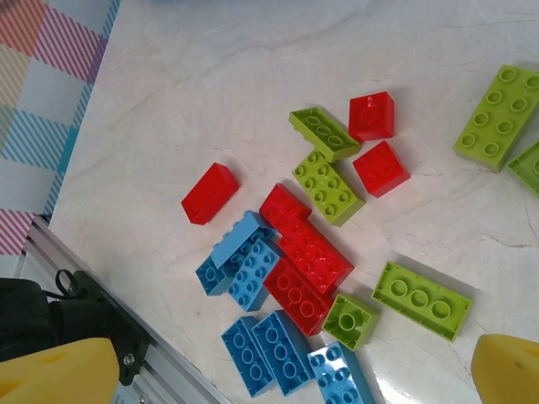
Along the horizontal axis of the image, is the small lime brick at x=351, y=319 left or right of the green lego at x=512, y=100?
Answer:
left
Looking at this shot, are the fingertips on the right side of the red lego at x=217, y=184?
Answer:
yes
The red square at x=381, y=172 is the destination. Which way should the green lego at x=512, y=100 be pushed: left or right?
Answer:
left
If the robot picked up the small lime brick at x=351, y=319 and carried it over to the red square, would it move up or down in the image?
Answer:
up
Is the green lego at x=512, y=100 down or up from the red lego at x=217, y=184, going by the image?
Answer:
up
